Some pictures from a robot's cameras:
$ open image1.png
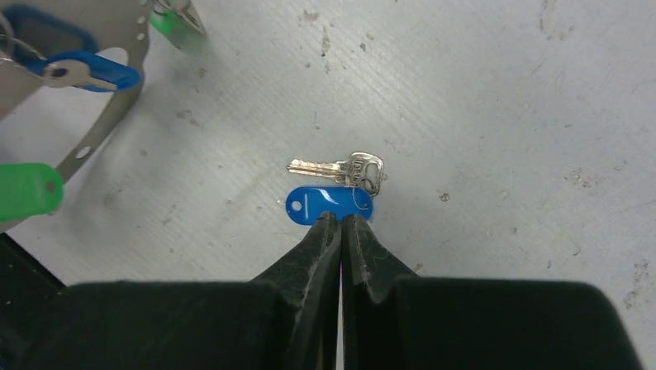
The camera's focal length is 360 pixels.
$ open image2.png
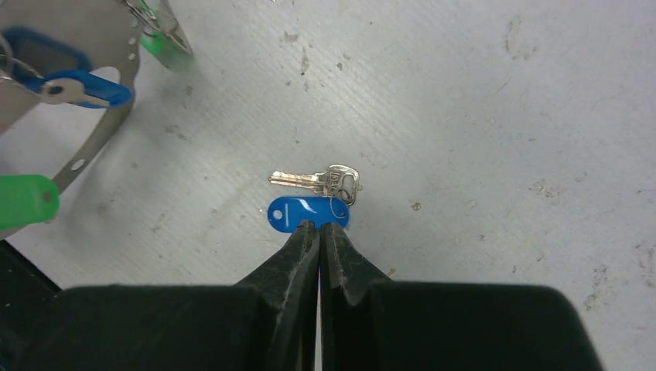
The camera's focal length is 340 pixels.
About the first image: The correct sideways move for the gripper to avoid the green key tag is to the right.
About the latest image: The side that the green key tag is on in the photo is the left.
